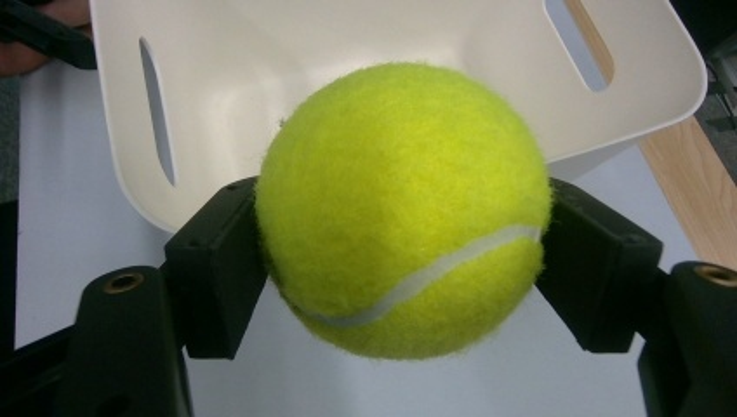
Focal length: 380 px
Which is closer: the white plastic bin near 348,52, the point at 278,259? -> The point at 278,259.
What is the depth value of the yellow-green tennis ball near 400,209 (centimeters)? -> Approx. 7 cm.
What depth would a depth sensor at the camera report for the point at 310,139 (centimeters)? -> Approx. 8 cm.
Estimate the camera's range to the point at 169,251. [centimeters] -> Approx. 7 cm.
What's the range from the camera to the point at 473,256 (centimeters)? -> Approx. 7 cm.
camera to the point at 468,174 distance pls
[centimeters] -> Approx. 7 cm.
